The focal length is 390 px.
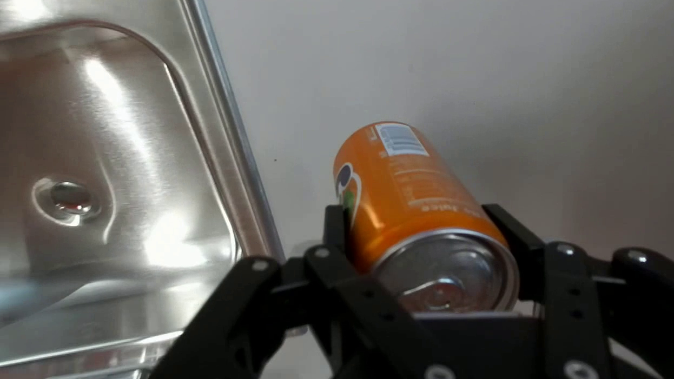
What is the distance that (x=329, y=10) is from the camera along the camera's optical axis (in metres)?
0.255

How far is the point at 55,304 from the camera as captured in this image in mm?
478

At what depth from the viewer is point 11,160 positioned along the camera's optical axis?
0.396 m

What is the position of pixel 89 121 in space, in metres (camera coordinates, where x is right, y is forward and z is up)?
(-0.234, 0.376, 0.064)

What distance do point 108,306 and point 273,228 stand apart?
261 mm

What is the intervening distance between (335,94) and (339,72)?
1.7 cm

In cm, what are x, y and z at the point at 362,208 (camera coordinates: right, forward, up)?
(1.0, 15.1, -0.7)

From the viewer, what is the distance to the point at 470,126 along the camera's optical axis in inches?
12.26

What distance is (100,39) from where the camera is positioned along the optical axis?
1.071 feet

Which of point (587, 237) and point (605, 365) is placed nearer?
point (605, 365)

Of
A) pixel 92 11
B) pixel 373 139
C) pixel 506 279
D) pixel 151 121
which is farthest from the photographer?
pixel 151 121

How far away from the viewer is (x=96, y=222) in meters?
0.448

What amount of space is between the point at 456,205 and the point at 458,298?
0.032 meters

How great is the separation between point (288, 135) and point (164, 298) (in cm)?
28.2

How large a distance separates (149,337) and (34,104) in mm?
258

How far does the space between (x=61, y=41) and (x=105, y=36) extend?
3.6 cm

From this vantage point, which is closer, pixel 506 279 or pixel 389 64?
pixel 506 279

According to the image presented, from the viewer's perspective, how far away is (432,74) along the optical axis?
0.936 feet

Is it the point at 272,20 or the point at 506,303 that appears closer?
the point at 506,303

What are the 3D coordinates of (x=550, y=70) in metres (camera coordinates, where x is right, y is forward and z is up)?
(0.158, 0.290, 0.089)

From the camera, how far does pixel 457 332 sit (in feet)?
0.294

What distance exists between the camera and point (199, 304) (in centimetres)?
44.8

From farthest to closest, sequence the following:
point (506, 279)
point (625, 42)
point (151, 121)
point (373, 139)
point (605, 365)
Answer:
point (151, 121) > point (625, 42) > point (373, 139) > point (506, 279) > point (605, 365)
